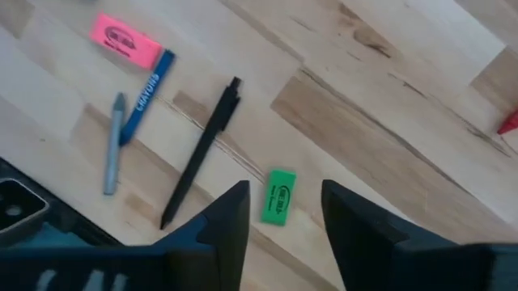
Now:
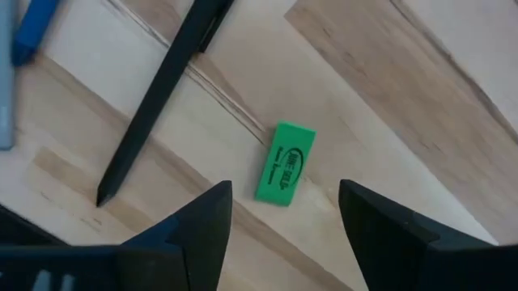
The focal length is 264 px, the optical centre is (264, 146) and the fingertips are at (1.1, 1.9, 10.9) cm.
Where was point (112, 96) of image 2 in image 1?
[171, 160]
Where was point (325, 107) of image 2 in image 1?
[301, 158]
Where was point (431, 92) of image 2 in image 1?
[371, 144]
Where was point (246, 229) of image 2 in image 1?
[257, 243]
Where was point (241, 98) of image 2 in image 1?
[248, 156]
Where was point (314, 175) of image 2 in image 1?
[300, 204]
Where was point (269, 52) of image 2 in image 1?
[262, 127]
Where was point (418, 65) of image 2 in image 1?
[358, 128]
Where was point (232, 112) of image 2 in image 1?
[243, 165]
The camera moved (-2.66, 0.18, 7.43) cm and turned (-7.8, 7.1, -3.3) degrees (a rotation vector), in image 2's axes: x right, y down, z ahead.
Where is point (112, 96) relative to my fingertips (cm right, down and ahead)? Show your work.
Match in image 1: (171, 160)
Lens distortion: small, but the parallax is too slight for a reliable depth
Depth: about 12.8 cm
Right of the camera: about -7.5 cm
Down from the camera: about -2.5 cm
From the fingertips = (right, down, depth) - fingertips = (-7.5, -2.5, 12.8) - (1.1, 1.9, 10.9) = (-8.6, -4.4, 1.9) cm
Is that point where the fingertips would close? no
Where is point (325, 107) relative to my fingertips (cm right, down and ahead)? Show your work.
Match in image 1: (301, 158)
Lens distortion: small
Corrected for the turn = (301, 158) rotated by (7.8, -7.1, 3.3) degrees = (268, 123)
Shift in x = 268 - 325 = -57 px
Pixels from centre = 268 - 264 = 4 px
Depth = (focal length * move right - pixels from centre * move ahead) / shift = (264 * (-2.66) - 4 * 7.43) / (-57) = (-702.24 - 29.72) / (-57) = -731.96 / (-57) = 12.8 cm
Right of the camera = (x - centre x) * depth / focal length = (325 - 264) * 12.8 / 264 = 3.0 cm
Down from the camera = (y - centre y) * depth / focal length = (107 - 146) * 12.8 / 264 = -1.9 cm
From the fingertips = (right, down, depth) - fingertips = (3.0, -1.9, 12.8) - (1.1, 1.9, 10.9) = (1.9, -3.8, 1.9) cm
Is that point where the fingertips would close? no
